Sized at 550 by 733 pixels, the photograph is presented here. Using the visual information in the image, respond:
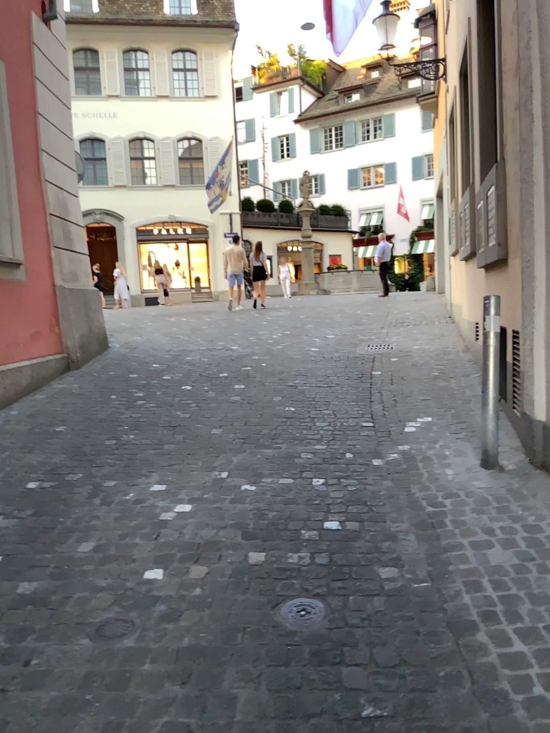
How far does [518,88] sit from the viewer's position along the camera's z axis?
3742 millimetres

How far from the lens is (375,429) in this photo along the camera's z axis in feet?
15.2

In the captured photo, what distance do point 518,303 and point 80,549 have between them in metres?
3.11

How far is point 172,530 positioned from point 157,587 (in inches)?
20.6

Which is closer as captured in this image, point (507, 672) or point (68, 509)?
point (507, 672)

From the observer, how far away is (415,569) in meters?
2.68

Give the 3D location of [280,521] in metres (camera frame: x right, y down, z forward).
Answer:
(0.04, 0.86, 3.21)

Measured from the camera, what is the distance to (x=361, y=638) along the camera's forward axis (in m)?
2.24

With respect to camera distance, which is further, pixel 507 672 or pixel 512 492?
pixel 512 492

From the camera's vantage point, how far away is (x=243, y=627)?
7.70 feet

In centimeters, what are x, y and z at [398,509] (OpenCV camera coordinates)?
(67, 82, 328)

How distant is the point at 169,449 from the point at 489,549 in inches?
93.6

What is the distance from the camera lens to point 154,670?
2.13m

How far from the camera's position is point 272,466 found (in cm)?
399

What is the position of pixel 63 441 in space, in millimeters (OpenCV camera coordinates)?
(-1631, 639, 4707)

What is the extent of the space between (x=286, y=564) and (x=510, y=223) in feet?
9.52

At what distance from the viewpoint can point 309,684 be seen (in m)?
2.02

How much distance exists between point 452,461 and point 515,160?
202cm

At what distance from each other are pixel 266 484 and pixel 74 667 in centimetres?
171

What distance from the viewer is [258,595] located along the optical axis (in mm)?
2553
